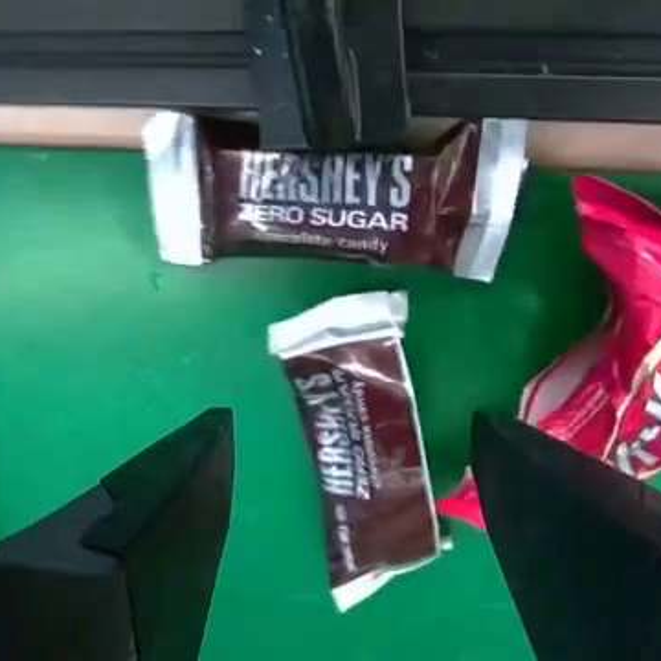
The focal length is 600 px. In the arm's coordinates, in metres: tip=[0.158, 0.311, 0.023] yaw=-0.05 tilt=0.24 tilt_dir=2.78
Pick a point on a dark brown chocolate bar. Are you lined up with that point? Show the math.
Dark brown chocolate bar: pixel (336, 346)
Going straight down, the gripper lands at: (373, 403)
Offset right in the image ≈ -0.009 m
Offset up in the image ≈ 0.012 m
Image right, in the arm's axes = (cos(yaw), sin(yaw)) = (cos(-0.05), sin(-0.05)) = (0.999, -0.050)
Image up, in the arm's axes = (-sin(yaw), cos(yaw)) = (0.050, 0.999)
Move = offset right × image right + offset up × image up = -0.009 × (0.999, -0.050) + 0.012 × (0.050, 0.999) = (-0.008, 0.012) m
Target = tip + move = (0.158, 0.311) + (-0.008, 0.012) = (0.150, 0.323) m
Length of the move = √((-0.008)² + 0.012²) = 0.014 m
Lined up (within 0.02 m)? 0.014 < 0.02, so yes
